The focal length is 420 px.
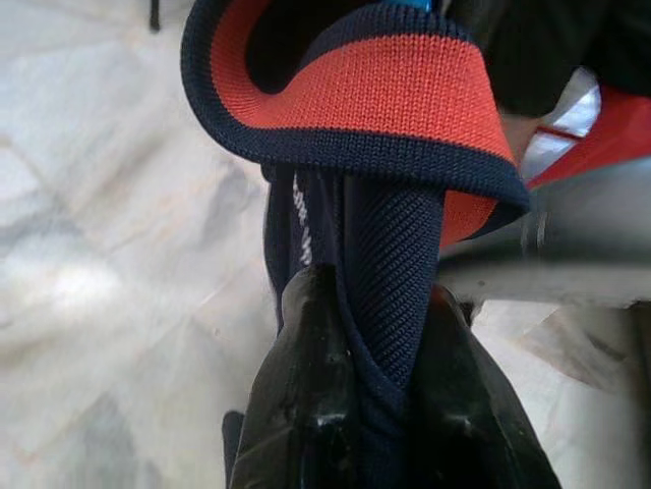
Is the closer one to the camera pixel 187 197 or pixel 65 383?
pixel 65 383

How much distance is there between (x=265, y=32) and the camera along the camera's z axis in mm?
90

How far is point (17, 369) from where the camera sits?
673mm

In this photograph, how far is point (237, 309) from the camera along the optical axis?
783mm

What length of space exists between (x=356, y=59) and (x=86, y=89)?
1.055 metres

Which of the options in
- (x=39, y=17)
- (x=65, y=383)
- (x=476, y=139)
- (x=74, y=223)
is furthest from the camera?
(x=39, y=17)

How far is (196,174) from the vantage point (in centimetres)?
88.5

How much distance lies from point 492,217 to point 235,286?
2.492 feet

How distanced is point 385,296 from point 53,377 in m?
0.804

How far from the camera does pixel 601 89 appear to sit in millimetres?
621

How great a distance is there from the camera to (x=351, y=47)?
0.213 feet

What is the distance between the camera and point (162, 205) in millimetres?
841

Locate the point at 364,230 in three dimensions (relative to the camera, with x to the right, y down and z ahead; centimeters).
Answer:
(0.5, -0.2, 6.4)

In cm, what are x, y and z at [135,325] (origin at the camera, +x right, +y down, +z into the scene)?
(-35.1, 14.8, 73.7)

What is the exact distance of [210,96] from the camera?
8.4 centimetres
